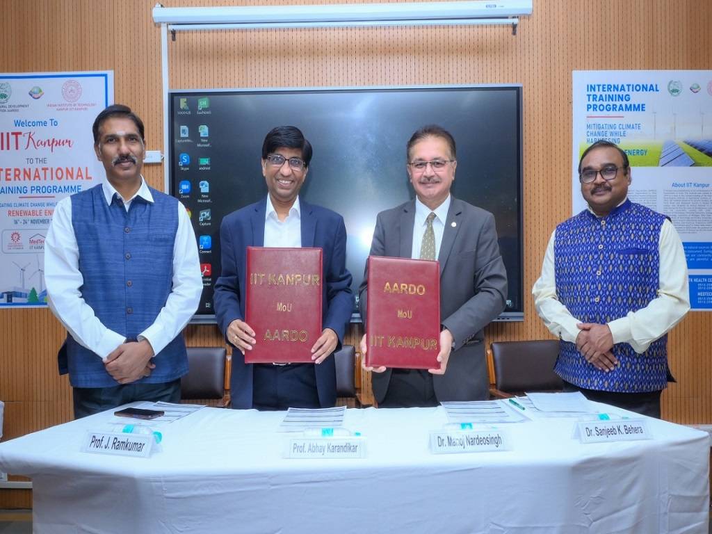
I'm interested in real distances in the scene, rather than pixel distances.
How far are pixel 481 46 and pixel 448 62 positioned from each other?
24 cm

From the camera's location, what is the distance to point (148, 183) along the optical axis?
3.28 meters

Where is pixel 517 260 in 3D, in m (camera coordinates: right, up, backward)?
(0.99, 0.04, -3.15)

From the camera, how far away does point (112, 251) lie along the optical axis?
1.84m

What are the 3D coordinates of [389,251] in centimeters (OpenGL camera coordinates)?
(14, 6, -207)

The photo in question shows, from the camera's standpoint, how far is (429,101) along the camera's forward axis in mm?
3129

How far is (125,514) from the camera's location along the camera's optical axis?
1.18 m

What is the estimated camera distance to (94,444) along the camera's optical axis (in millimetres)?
1262

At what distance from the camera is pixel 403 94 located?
3.13 meters

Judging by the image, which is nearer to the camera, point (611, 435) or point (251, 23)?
point (611, 435)

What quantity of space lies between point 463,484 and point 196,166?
2.59 metres

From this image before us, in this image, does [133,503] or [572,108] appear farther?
[572,108]

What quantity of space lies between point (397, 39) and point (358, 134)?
0.67 meters

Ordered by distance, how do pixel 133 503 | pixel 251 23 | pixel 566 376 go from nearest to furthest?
pixel 133 503, pixel 566 376, pixel 251 23

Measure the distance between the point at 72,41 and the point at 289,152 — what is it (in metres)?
2.19

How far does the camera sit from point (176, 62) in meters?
3.26

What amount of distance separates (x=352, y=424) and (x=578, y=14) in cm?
303

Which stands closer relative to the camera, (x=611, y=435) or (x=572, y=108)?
(x=611, y=435)

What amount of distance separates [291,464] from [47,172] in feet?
9.78

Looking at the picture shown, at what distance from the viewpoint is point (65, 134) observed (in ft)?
10.8

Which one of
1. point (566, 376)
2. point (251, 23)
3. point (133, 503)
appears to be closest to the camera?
point (133, 503)

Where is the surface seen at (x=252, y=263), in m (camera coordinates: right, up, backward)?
(-0.35, 0.01, -1.75)

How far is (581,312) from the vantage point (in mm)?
2010
